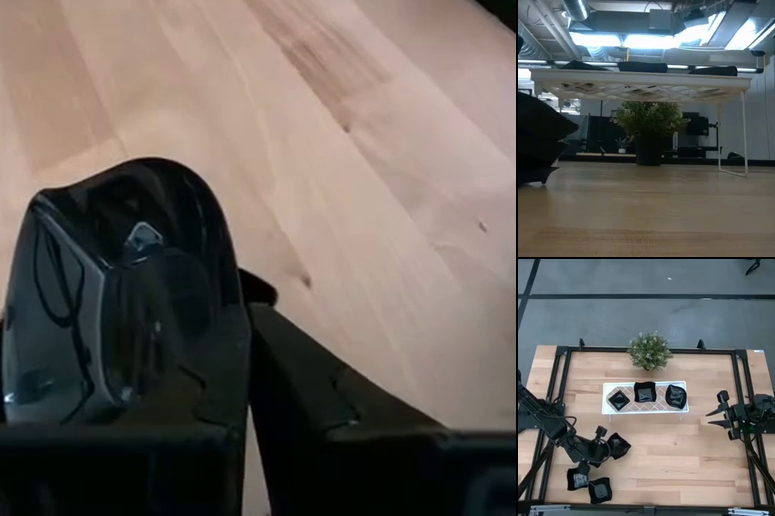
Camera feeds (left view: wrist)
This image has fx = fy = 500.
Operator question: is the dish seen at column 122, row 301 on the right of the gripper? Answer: Nope.
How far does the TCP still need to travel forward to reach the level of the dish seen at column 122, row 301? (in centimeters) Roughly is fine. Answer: 2 centimeters.
